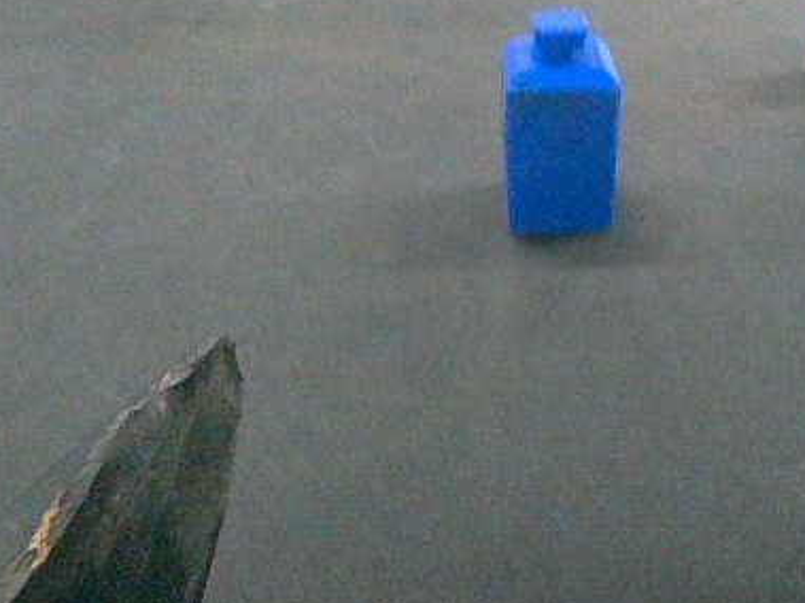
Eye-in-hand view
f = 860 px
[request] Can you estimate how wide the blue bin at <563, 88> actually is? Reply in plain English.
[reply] Roughly 4.6 cm.
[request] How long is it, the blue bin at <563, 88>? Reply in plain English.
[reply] That's around 9.6 cm.
